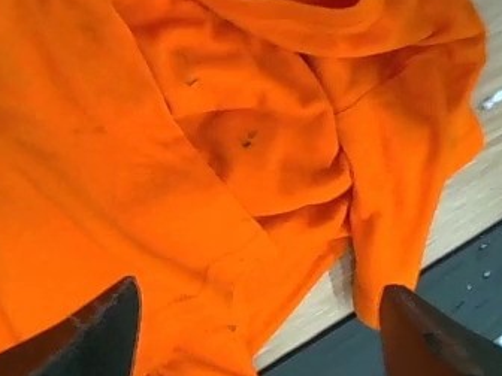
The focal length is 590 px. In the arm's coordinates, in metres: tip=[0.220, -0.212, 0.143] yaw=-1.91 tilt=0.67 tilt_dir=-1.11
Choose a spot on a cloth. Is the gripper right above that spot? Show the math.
Cloth: pixel (183, 72)
Spot straight below the gripper: (130, 160)
Gap right in the image ≈ 0.024 m
Gap up in the image ≈ 0.034 m
Image right, in the arm's axes = (cos(yaw), sin(yaw)) = (cos(-1.91), sin(-1.91)) = (-0.333, -0.943)
Image up, in the arm's axes = (-sin(yaw), cos(yaw)) = (0.943, -0.333)
Move = gap right × image right + gap up × image up = 0.024 × (-0.333, -0.943) + 0.034 × (0.943, -0.333) = (0.024, -0.034) m
Goal = tip + move = (0.220, -0.212) + (0.024, -0.034) = (0.244, -0.246) m
Length of the move = √(0.024² + (-0.034)²) = 0.042 m
Lined up (within 0.02 m)? 0.042 ≥ 0.02, so no
